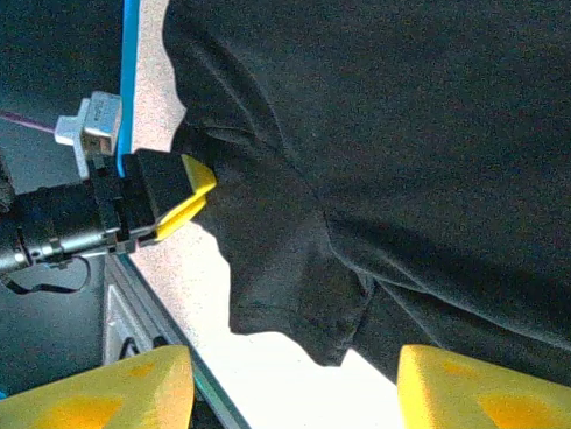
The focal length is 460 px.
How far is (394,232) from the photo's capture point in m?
0.270

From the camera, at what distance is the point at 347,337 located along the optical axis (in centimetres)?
31.2

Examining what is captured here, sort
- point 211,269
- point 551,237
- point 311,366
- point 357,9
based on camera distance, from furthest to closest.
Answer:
point 211,269 → point 311,366 → point 357,9 → point 551,237

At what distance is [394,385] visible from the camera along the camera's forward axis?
0.291 m

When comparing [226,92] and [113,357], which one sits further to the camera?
[113,357]

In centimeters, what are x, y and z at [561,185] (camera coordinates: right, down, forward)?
(12.0, -1.2, 19.6)

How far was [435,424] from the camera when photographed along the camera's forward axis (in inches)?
2.86

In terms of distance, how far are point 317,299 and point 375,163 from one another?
111mm

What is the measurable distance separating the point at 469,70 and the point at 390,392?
0.200 metres

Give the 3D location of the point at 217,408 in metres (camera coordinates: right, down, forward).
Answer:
(-0.073, 0.208, 0.495)

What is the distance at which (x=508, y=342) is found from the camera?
0.225m

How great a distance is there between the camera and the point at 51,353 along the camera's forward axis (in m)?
0.778

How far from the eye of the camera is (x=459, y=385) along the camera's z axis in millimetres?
72

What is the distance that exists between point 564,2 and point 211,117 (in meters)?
0.279

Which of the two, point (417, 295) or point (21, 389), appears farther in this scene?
point (21, 389)

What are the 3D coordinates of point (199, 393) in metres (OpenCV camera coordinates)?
(-0.096, 0.201, 0.518)

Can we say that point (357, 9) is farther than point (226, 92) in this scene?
No

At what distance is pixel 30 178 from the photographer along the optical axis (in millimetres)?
632

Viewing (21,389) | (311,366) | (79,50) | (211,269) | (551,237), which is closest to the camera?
(551,237)

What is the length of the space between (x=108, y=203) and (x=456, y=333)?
9.69 inches

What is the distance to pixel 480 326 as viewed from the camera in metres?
0.236

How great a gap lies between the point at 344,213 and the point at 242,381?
23.1cm
